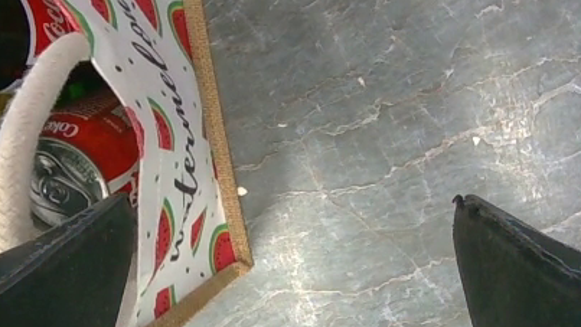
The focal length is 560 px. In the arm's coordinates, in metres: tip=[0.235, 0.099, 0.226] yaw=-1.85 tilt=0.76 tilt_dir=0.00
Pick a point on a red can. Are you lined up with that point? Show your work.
Red can: at (85, 163)
Going straight down, the gripper lands at: (380, 122)
Error right in the picture: about -0.116 m
Error up in the picture: about -0.006 m
Picture right, in the arm's axes = (cos(yaw), sin(yaw)) = (cos(-1.85), sin(-1.85)) = (-0.276, -0.961)
Picture up, in the arm's axes = (-sin(yaw), cos(yaw)) = (0.961, -0.276)
Move = error right * picture right + error up * picture up = -0.116 * (-0.276, -0.961) + (-0.006) * (0.961, -0.276) = (0.026, 0.113) m
Target = tip + move = (0.235, 0.099) + (0.026, 0.113) = (0.261, 0.212) m
Distance to move = sqrt(0.026^2 + 0.113^2) = 0.116 m
Lined up (within 0.02 m)? 0.116 >= 0.02, so no
